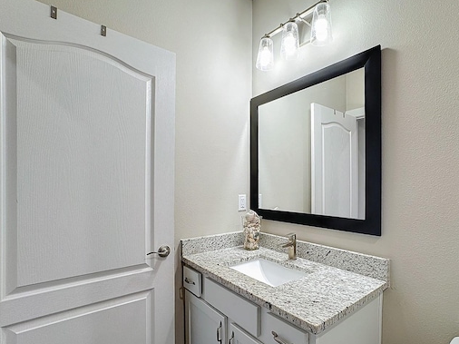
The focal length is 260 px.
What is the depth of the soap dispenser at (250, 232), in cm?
174.4
